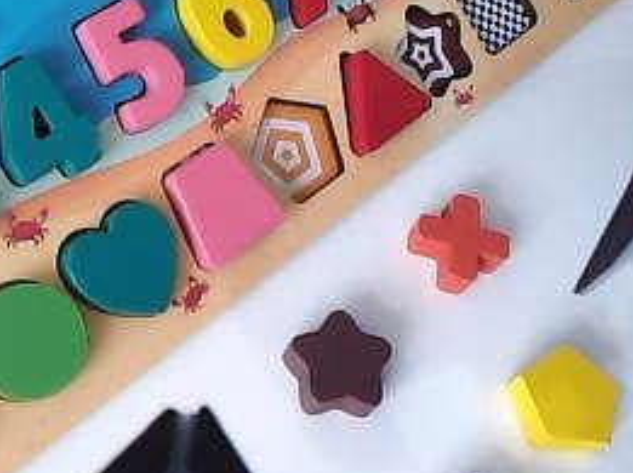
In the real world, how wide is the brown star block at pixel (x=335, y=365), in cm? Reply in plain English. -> The estimated width of the brown star block at pixel (x=335, y=365) is 3.2 centimetres.
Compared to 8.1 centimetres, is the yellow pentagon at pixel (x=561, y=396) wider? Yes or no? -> no
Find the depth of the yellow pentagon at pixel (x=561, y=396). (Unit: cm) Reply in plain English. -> The range from the camera to the yellow pentagon at pixel (x=561, y=396) is 36.7 centimetres.
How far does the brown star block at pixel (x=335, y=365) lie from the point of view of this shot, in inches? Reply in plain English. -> From the viewpoint of this photo, the brown star block at pixel (x=335, y=365) is 13.7 inches away.
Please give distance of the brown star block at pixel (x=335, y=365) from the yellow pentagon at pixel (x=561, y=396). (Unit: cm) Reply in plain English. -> Measured in 3D, the distance from the brown star block at pixel (x=335, y=365) to the yellow pentagon at pixel (x=561, y=396) is 8.0 centimetres.
